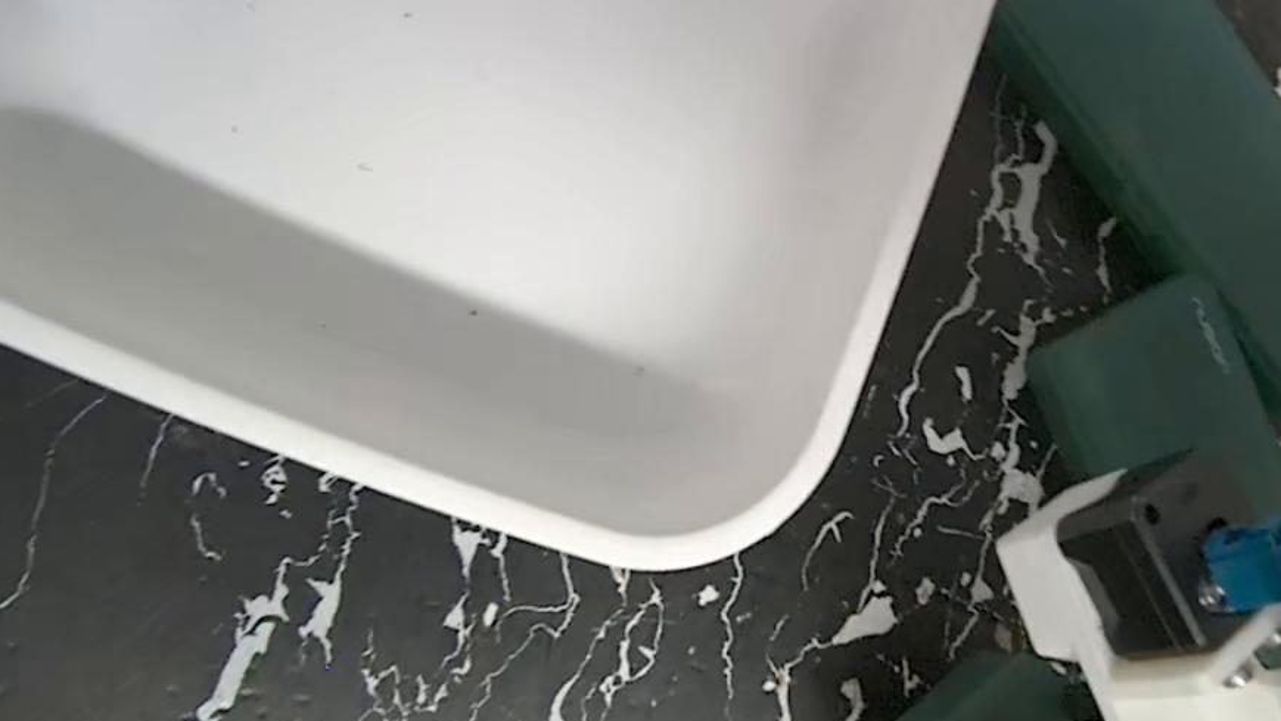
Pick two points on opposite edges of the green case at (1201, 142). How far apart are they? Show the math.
Actual size ≈ 7.4 cm
Edge pixels: (1112, 207), (1274, 91)
Size in pixels = √((1274 − 1112)² + (207 − 91)²) = 199 px
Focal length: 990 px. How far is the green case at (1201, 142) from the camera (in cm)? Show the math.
Depth = focal length × actual size / size in pixels = 990 × 7.4 / 199 = 36.8 cm
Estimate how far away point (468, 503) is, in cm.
22.8
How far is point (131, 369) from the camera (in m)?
0.213
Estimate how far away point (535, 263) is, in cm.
30.5
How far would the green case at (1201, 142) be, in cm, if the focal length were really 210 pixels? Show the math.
Depth = focal length × actual size / size in pixels = 210 × 7.4 / 199 = 7.8 cm
